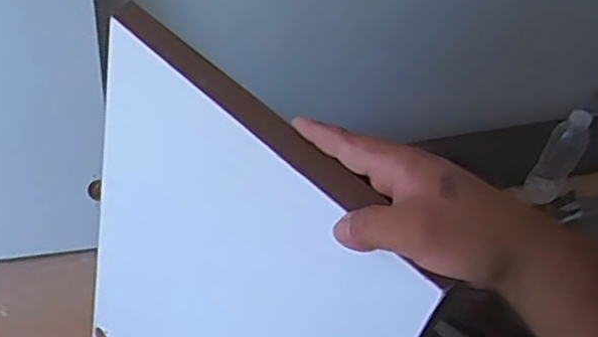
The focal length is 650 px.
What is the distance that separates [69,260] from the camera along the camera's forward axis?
3.135ft

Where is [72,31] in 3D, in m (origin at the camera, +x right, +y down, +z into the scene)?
(-0.315, -0.191, 0.884)

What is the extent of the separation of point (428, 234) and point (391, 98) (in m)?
1.016

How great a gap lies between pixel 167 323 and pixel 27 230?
413 millimetres

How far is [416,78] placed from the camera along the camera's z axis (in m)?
1.278

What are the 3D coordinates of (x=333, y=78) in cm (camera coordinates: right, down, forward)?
(6.4, -17.0, 126.2)

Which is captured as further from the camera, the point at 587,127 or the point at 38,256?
the point at 587,127

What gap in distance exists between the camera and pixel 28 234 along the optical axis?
0.971m

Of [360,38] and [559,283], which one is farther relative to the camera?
[360,38]

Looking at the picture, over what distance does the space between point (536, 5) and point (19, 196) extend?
87.6cm

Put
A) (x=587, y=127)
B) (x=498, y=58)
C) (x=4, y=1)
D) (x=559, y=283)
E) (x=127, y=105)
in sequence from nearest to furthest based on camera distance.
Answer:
1. (x=559, y=283)
2. (x=127, y=105)
3. (x=4, y=1)
4. (x=587, y=127)
5. (x=498, y=58)

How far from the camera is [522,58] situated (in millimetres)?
1283

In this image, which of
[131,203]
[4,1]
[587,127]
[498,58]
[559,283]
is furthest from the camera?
[498,58]

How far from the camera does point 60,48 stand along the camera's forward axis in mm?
892

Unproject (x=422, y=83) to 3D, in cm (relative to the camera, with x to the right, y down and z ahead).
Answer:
(23.7, -16.3, 130.7)

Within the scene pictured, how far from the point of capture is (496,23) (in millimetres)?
1136

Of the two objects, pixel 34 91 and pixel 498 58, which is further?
pixel 498 58

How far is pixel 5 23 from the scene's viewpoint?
2.854ft

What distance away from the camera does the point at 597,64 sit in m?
1.334

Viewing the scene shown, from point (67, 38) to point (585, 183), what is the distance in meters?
0.893

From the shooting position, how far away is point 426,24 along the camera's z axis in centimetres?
109.2

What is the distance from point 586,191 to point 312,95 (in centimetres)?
51.6

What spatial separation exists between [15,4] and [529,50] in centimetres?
89.8
